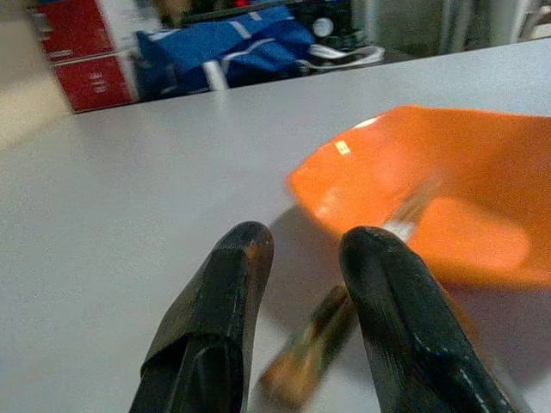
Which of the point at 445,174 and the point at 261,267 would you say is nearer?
the point at 261,267

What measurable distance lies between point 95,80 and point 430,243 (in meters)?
0.82

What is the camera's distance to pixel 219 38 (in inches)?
28.26

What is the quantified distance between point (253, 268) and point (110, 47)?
33.17 inches

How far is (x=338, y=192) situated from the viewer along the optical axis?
0.784 feet

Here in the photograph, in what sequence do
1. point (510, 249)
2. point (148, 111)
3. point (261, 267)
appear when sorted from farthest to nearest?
point (148, 111)
point (510, 249)
point (261, 267)

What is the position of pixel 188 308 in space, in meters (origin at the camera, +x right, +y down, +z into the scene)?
(-0.017, 0.020, 0.065)

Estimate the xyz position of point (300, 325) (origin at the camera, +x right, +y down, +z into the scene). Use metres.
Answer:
(0.012, 0.065, 0.186)

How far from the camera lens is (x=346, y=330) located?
0.18 meters

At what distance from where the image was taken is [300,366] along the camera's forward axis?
0.17 m

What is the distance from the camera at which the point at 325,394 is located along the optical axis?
15.4 cm

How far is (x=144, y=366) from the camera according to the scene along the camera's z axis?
62 mm

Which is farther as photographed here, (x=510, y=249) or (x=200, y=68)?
(x=200, y=68)

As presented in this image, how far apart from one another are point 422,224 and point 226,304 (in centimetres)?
20.5

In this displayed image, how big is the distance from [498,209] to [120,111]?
72.2 cm

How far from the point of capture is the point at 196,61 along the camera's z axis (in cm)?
71.2

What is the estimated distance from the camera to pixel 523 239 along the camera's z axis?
207mm

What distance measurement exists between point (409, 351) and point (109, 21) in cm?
88.0

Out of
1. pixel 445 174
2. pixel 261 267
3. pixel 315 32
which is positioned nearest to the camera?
pixel 261 267

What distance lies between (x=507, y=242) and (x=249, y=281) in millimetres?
202

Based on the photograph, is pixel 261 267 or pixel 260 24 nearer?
pixel 261 267

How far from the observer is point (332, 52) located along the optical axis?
80.5cm

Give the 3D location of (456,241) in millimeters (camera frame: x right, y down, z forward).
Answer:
(113, 23, 220)
